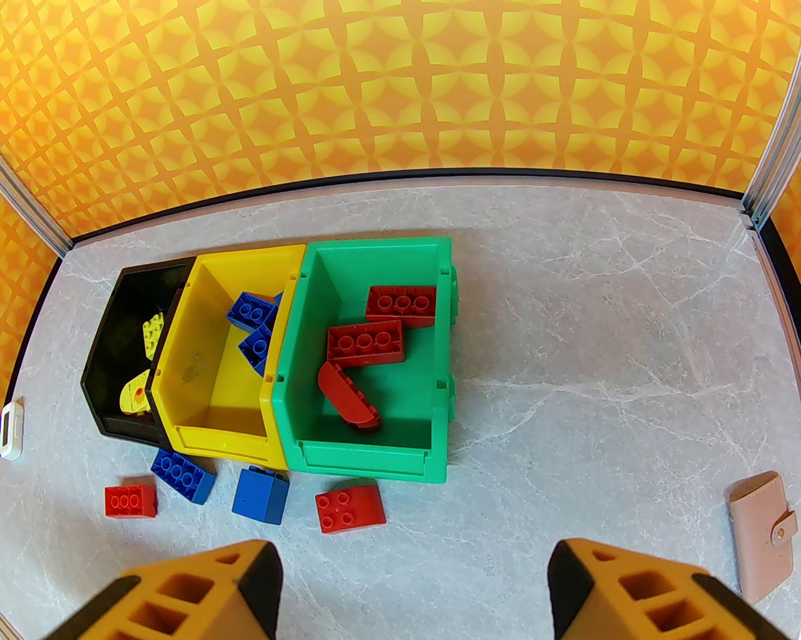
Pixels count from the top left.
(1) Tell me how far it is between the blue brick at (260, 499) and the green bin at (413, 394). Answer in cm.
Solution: 15.2
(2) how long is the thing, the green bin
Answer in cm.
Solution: 18.3
